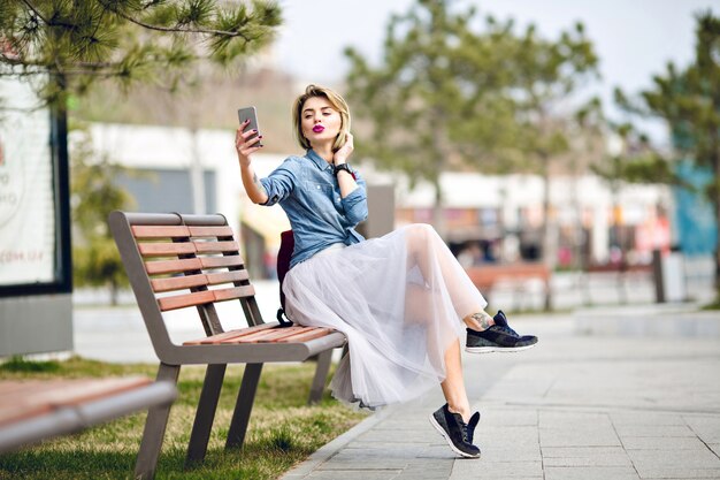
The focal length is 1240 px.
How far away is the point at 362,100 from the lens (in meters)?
33.2

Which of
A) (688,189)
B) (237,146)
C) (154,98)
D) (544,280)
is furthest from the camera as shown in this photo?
(154,98)

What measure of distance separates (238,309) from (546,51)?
48.9 feet

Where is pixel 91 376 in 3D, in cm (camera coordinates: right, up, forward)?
(-210, -107, 966)

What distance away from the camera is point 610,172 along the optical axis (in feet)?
73.6

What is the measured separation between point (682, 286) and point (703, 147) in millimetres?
2859

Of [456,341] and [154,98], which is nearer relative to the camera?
[456,341]

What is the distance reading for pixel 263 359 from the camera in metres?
4.48

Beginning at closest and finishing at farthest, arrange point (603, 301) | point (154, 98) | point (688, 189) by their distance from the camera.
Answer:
point (688, 189), point (603, 301), point (154, 98)

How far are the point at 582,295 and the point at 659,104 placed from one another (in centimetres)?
1303

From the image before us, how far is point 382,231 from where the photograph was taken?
853 cm

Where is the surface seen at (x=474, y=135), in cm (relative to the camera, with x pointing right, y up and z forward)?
(295, 270, 3192)

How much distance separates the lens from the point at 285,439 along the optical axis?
5.75 meters

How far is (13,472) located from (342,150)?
200cm

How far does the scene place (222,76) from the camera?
7340mm

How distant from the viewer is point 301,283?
17.4 feet

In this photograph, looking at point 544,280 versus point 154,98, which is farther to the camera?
point 154,98

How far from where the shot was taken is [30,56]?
24.9 ft

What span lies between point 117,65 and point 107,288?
16.1m

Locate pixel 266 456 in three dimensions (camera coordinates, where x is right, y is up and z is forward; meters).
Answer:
(-0.41, -0.95, 5.44)

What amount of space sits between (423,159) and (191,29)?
28.0m

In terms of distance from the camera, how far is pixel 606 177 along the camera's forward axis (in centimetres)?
2177

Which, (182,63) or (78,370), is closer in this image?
(182,63)
